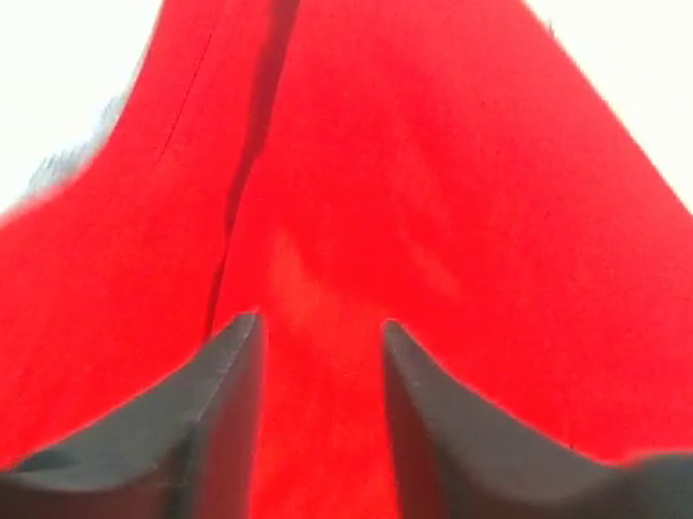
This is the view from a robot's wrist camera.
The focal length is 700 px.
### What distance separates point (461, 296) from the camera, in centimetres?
It's about 25.2 centimetres away.

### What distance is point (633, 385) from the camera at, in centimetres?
I'd estimate 29.7 centimetres.

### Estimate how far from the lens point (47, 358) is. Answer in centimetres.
Roughly 20.3 centimetres.

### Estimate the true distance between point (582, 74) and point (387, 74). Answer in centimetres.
That's roughly 7.0 centimetres.

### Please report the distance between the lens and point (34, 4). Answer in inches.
Point (34, 4) sits about 6.7 inches away.

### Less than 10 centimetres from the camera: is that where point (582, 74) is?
no

